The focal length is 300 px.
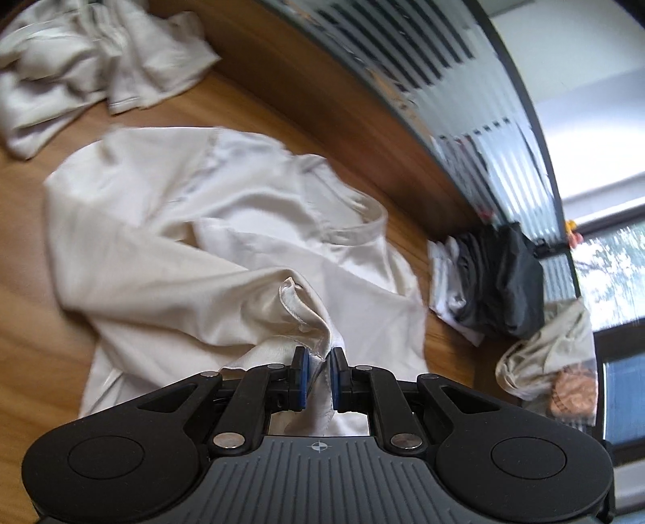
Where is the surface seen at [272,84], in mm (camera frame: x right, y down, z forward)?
(-74, -286, 370)

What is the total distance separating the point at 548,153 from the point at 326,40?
44.5cm

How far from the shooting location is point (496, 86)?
0.331 metres

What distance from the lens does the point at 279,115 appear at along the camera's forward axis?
1.349ft

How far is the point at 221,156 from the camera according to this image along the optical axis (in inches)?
11.49

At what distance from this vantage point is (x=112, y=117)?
0.224 meters

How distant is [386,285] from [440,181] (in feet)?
0.795

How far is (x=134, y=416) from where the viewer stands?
0.200ft

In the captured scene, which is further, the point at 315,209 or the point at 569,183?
the point at 569,183

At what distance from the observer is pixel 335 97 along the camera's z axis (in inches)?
15.38

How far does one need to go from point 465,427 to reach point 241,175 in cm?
32.9

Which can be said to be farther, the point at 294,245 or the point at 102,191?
the point at 294,245

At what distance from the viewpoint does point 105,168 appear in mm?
212

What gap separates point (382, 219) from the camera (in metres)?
0.448

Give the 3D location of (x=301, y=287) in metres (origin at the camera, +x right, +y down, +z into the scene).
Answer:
(-0.012, 0.005, 0.165)

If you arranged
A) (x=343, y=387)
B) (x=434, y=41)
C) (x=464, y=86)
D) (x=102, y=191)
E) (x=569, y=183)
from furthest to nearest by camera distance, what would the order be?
(x=569, y=183) > (x=464, y=86) > (x=434, y=41) > (x=102, y=191) > (x=343, y=387)

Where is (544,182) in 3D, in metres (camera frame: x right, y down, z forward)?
(0.479, -0.209, 0.495)

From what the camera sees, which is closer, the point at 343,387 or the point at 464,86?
the point at 343,387

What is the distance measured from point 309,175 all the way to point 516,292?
462 mm

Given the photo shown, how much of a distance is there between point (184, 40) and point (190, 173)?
20.7 centimetres

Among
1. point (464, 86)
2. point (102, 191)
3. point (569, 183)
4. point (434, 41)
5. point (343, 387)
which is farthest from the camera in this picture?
point (569, 183)

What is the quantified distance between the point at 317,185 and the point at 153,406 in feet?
1.314

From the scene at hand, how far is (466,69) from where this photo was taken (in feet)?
1.047
